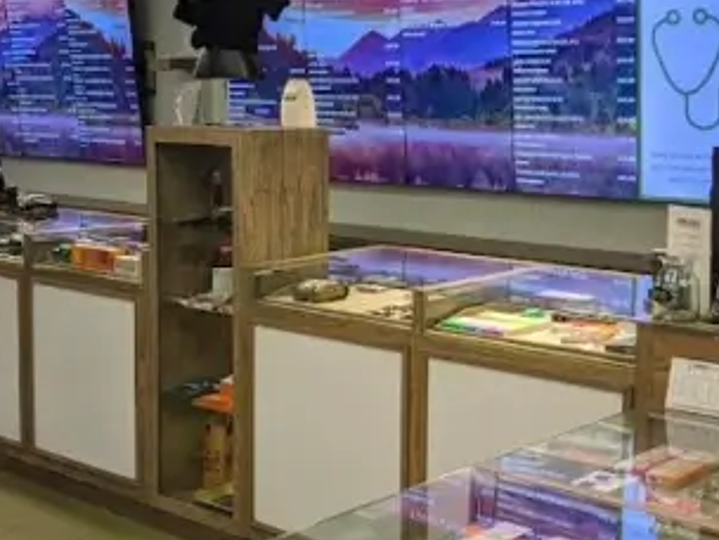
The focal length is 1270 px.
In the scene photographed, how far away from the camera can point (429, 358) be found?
13.9 feet

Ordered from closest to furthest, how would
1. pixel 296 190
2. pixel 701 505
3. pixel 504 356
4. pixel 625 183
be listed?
1. pixel 701 505
2. pixel 504 356
3. pixel 296 190
4. pixel 625 183

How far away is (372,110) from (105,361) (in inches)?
99.4

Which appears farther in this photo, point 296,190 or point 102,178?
point 102,178

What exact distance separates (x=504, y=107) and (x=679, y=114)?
1003 mm

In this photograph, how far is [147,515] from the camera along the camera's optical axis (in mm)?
5316

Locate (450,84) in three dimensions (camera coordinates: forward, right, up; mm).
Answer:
(6845, 491, 1001)

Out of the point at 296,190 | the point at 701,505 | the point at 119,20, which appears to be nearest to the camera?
the point at 701,505

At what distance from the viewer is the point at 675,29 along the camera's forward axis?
5946mm

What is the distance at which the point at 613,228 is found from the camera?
21.2 ft

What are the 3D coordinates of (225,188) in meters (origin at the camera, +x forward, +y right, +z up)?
(5.31, -0.56, 0.34)

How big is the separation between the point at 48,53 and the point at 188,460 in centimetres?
430

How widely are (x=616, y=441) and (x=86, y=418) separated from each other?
3.07 meters

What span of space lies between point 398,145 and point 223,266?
87.2 inches

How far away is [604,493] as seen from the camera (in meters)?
2.67

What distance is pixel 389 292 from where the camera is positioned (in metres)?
4.74

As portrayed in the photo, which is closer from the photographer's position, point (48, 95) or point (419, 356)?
point (419, 356)

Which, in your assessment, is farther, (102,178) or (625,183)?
(102,178)

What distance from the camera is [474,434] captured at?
414 cm

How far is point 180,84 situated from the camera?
8086 mm

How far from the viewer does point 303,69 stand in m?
7.51

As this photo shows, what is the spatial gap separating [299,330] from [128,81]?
160 inches

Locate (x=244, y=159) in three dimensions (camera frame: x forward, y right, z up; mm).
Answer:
(4732, -427, 410)
